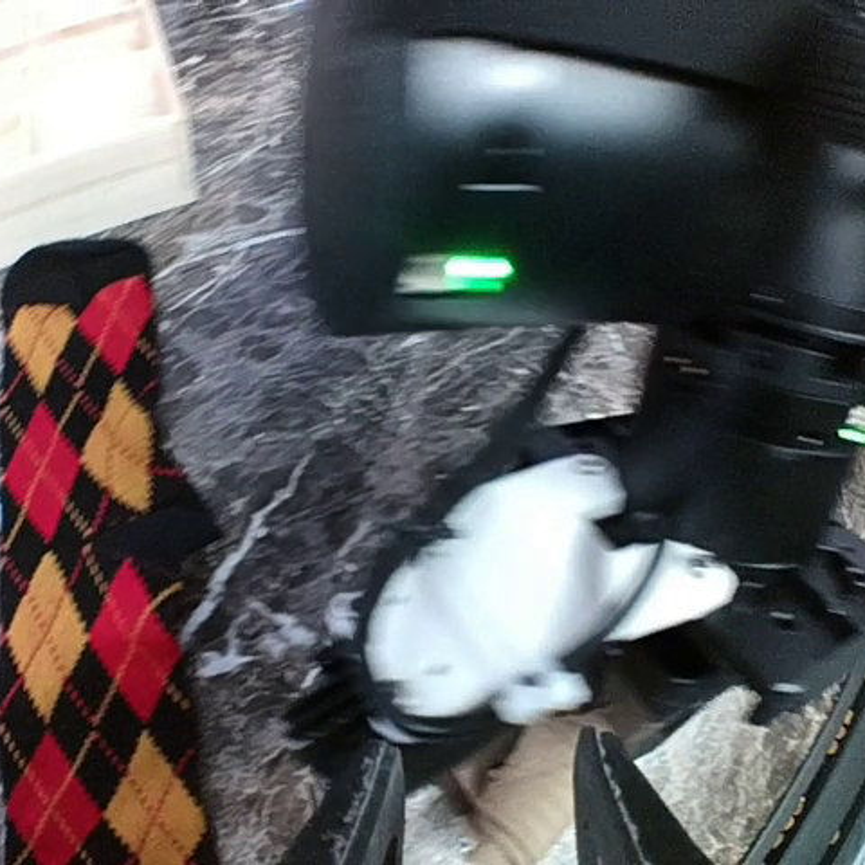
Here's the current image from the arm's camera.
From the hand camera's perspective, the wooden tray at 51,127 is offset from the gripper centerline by 14.1cm up.
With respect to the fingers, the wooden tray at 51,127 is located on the left.
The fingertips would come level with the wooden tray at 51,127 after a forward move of 25.8cm.
